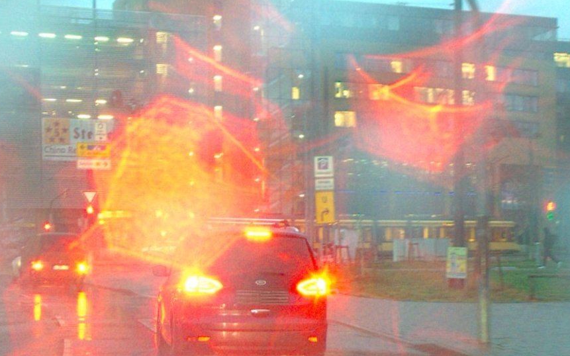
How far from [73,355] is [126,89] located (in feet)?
41.5

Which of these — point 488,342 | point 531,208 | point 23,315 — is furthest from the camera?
point 531,208

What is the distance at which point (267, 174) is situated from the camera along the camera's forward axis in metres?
30.8

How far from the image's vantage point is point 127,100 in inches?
2098

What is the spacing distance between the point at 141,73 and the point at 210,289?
42.4m

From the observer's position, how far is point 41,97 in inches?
2068

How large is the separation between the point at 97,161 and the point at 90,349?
8.80m

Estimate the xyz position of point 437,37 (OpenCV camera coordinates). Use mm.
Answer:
(4338, -3802, 30403)

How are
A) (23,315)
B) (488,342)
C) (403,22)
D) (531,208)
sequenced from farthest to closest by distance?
1. (531,208)
2. (23,315)
3. (403,22)
4. (488,342)

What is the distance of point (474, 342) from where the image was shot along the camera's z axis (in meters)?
15.4

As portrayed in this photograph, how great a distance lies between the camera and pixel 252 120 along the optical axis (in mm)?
30844

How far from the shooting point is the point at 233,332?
11799mm

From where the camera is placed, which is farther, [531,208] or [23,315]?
[531,208]

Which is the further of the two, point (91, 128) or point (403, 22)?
point (91, 128)

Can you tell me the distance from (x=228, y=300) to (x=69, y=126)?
42380 mm

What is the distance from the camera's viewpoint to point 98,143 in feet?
175

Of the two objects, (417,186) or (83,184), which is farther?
(83,184)

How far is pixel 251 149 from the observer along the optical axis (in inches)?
1212

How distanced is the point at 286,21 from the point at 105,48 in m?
24.0

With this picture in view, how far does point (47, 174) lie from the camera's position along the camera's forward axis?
52.7 meters

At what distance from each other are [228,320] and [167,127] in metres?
42.3

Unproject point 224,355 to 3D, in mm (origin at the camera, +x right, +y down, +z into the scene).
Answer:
(-678, 1887, 11894)

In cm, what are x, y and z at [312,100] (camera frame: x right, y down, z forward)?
(81, -209, 3076)
